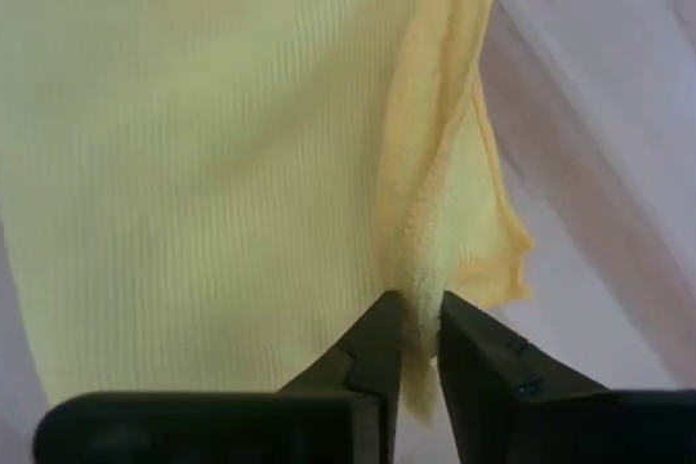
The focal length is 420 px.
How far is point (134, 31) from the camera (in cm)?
12.4
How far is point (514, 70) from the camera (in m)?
0.163
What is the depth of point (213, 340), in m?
0.130
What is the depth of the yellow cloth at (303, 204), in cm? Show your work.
True size: about 15.9 cm
Edges: (0, 204), (505, 204)
Apparent size = 505 - 0 = 505 px
Depth = focal length * true size / apparent size = 420 * 15.9 / 505 = 13.2 cm
